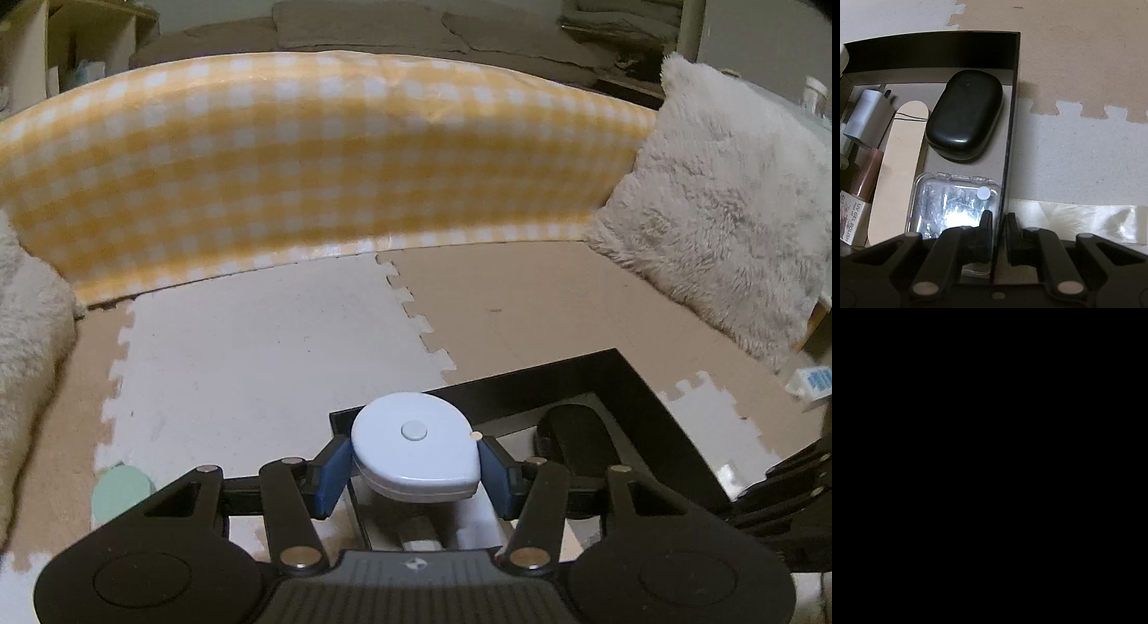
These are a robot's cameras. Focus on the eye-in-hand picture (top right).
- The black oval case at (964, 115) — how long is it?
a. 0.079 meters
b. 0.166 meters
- a
